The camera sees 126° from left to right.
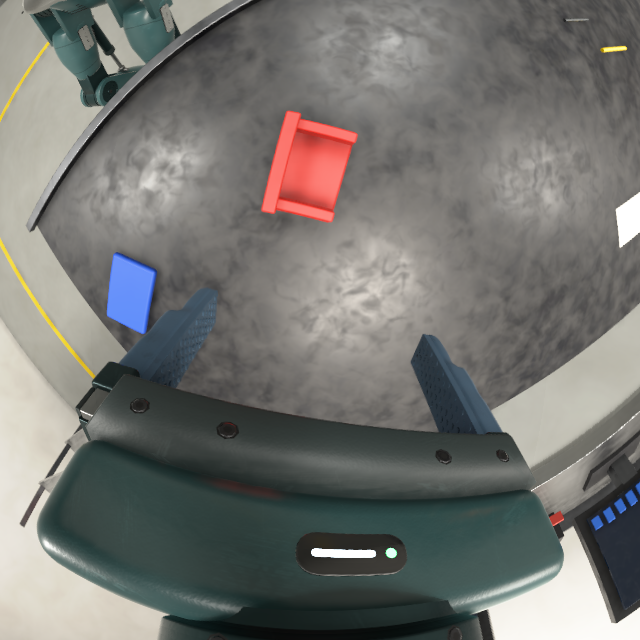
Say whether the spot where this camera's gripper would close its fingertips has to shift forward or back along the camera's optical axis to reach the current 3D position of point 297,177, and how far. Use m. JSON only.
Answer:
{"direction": "forward", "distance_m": 0.198}

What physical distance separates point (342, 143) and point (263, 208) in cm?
13.5

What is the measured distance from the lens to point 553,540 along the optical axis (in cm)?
3.8

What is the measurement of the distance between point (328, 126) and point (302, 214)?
4.52 inches

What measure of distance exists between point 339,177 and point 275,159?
0.09 meters

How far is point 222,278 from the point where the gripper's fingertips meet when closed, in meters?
0.32

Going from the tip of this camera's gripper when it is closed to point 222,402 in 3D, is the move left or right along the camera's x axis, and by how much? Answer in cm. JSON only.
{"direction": "left", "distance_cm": 2.2}

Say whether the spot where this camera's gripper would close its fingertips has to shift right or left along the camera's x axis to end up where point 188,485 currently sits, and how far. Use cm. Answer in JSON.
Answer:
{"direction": "left", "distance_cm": 2.3}

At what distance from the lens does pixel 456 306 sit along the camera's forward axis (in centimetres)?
44.6

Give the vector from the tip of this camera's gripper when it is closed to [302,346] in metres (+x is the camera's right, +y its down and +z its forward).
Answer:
(-0.029, 0.039, 0.327)

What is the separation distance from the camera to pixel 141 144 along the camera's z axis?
321mm

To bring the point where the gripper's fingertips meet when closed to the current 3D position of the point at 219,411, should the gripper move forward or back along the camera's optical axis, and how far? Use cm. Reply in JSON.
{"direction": "back", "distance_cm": 9.3}

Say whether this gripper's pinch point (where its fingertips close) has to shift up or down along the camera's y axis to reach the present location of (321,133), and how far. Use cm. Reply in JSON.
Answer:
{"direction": "up", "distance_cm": 22.4}

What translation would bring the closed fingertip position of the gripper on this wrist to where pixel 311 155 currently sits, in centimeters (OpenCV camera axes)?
(-1.1, -21.7, 18.4)

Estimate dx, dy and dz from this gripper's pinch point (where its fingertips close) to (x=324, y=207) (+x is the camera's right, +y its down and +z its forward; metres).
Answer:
(0.006, -0.152, 0.211)

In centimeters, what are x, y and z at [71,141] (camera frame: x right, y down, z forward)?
(-130.3, -93.6, 92.5)

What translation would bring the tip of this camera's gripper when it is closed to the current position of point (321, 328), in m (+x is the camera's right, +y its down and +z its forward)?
(0.002, 0.009, 0.311)

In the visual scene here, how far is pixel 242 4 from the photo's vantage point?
0.22m

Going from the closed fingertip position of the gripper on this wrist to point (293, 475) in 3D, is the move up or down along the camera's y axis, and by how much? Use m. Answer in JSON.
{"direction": "down", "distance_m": 0.025}

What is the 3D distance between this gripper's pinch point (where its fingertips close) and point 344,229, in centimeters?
27.4
